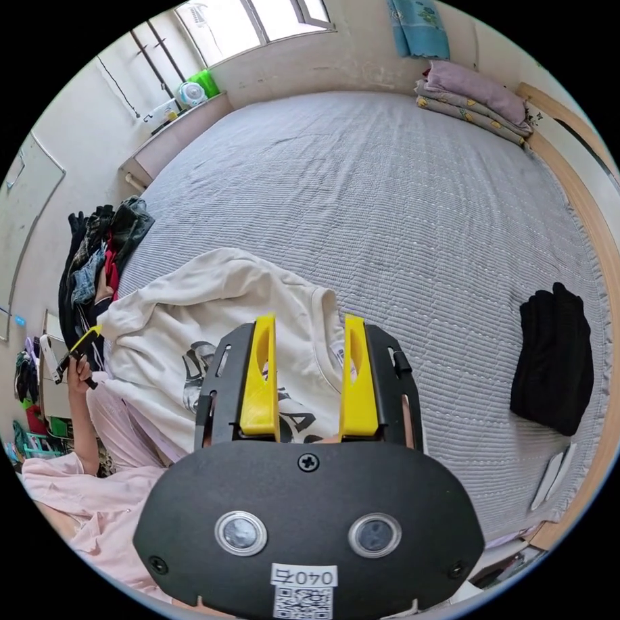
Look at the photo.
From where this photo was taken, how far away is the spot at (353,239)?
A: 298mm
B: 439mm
A
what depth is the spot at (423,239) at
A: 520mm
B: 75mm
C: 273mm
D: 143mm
C
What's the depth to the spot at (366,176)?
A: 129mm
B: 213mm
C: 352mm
C
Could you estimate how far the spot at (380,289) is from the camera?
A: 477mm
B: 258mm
B
